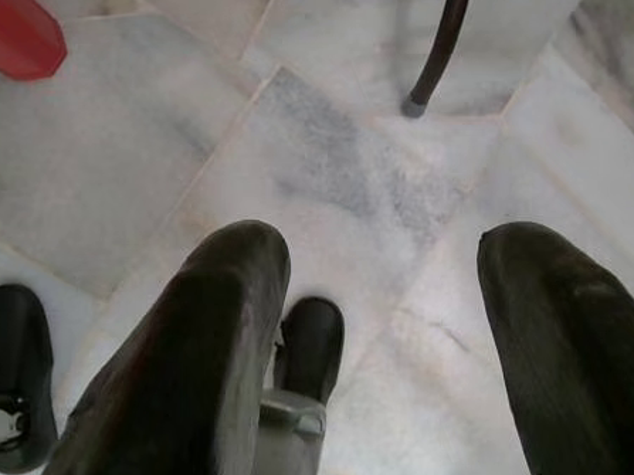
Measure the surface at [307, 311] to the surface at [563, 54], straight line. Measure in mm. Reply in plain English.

It comes to 448 millimetres.

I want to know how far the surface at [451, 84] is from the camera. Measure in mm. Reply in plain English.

683 millimetres.

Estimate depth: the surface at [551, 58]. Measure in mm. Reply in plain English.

The depth is 690 millimetres.

